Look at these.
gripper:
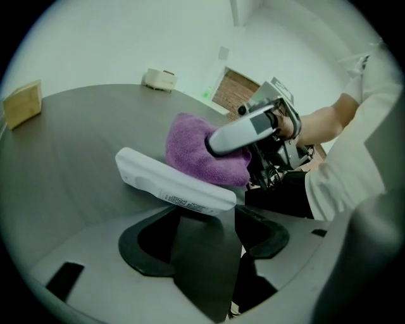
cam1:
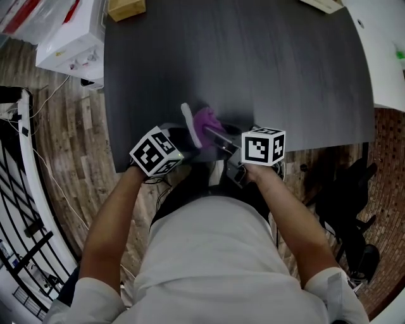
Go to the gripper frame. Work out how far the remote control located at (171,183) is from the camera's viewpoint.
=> It's roughly 8.1 centimetres from the lens.
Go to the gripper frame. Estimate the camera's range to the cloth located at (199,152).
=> 9.9 centimetres from the camera.
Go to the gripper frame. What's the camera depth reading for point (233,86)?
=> That's 130.4 centimetres.
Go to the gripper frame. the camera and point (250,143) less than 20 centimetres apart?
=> yes
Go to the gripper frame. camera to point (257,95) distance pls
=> The camera is 13.6 centimetres from point (257,95).
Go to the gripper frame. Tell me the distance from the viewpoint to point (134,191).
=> Point (134,191) sits about 9.5 centimetres away.
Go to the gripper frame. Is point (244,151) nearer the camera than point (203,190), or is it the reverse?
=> That's point (203,190).
